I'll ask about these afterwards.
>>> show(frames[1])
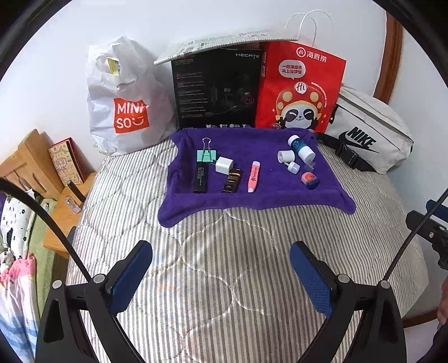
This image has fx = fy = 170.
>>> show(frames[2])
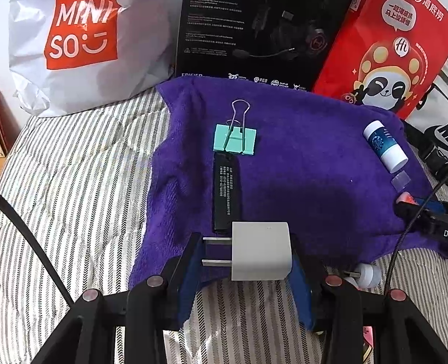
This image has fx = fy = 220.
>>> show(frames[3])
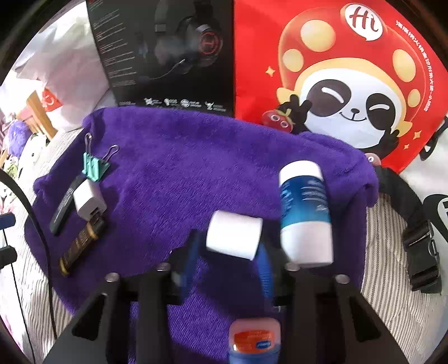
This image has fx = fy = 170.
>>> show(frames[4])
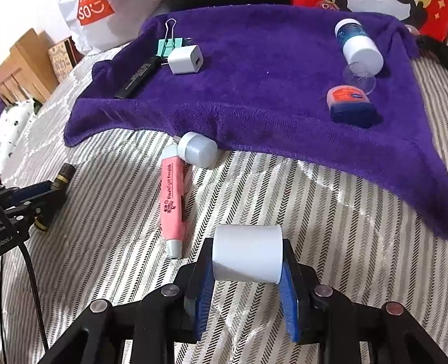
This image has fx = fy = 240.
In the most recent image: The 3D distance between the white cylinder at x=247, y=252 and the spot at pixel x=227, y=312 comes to 5.6 cm.
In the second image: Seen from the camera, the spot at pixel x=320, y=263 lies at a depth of 8.5 cm.
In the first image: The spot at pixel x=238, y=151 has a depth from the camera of 40.0 cm.
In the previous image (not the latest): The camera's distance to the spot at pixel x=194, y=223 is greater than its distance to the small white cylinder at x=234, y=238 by 3.2 cm.
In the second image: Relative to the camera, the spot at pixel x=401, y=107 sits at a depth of 30.8 cm.
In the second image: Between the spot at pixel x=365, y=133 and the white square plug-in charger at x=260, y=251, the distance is 28.2 cm.
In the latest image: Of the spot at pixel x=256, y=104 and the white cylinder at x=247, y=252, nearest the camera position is the white cylinder at x=247, y=252.
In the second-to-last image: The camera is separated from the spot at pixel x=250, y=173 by 15.3 cm.
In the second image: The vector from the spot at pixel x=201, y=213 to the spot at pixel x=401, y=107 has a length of 41.1 cm.
